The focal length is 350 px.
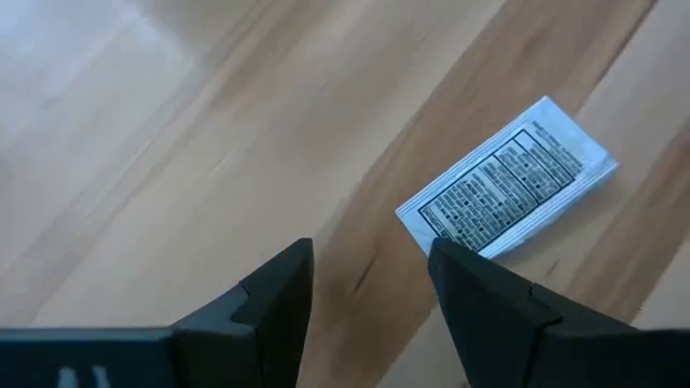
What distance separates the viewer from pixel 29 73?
0.146m

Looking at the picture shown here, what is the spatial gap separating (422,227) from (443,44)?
0.209 ft

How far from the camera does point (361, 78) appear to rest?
0.121 metres

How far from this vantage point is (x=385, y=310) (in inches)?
4.04

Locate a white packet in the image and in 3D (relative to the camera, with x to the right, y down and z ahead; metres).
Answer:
(507, 194), at (0.048, -0.001, 0.104)

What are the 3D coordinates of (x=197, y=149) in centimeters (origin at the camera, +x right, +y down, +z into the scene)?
(-5.4, -1.7, 12.5)

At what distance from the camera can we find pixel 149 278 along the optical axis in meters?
0.116

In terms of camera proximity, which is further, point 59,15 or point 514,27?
point 59,15

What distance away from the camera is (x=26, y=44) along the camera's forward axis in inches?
5.91

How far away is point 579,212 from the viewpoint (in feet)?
0.329

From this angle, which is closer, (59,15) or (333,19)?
(333,19)

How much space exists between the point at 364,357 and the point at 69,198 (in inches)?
4.77

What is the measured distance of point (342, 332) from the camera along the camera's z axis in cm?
10.3

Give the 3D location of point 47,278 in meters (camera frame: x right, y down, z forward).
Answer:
(-0.106, 0.029, 0.122)

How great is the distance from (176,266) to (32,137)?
0.283 ft

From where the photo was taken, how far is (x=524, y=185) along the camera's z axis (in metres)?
0.103

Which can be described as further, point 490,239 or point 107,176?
point 107,176

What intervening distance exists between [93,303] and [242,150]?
0.237ft
